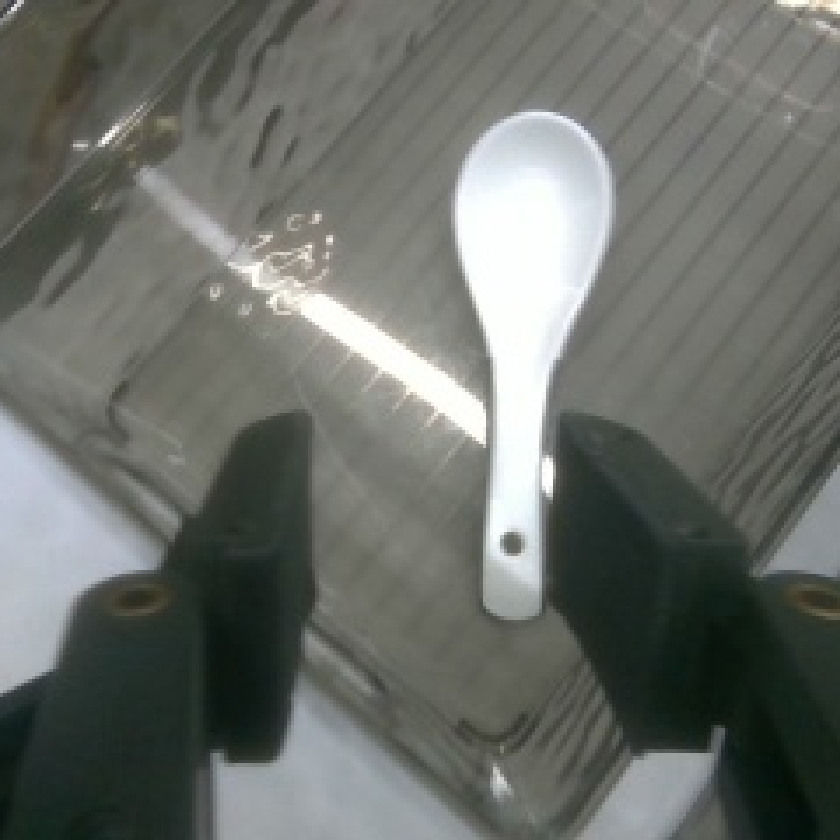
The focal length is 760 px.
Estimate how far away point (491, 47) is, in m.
0.240
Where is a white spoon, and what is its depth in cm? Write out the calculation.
Pixel: (537, 197)
Opposite edges: (535, 113), (535, 614)
Size in the image = 614 - 113 = 501 px
True size: about 13.4 cm
Distance = focal length * true size / size in the image = 760 * 13.4 / 501 = 20.3 cm
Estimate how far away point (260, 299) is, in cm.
23.0
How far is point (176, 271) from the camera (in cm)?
21.4
